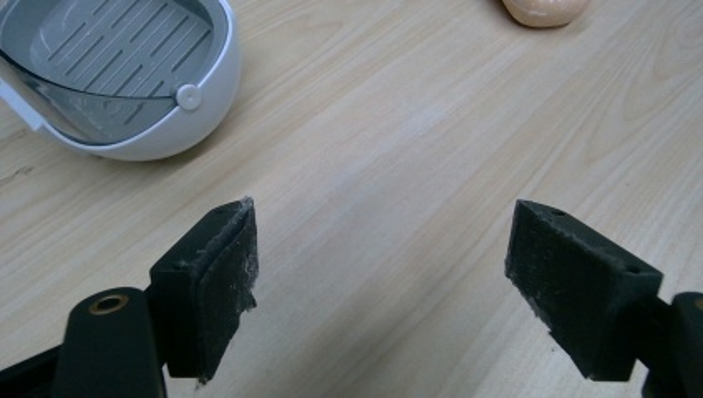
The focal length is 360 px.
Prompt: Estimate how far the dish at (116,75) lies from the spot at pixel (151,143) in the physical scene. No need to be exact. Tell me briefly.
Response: Somewhere around 0.06 m.

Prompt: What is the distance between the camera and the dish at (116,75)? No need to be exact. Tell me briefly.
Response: Depth: 0.18 m.

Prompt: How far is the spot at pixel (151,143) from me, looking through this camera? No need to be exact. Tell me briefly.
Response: 0.15 m from the camera.

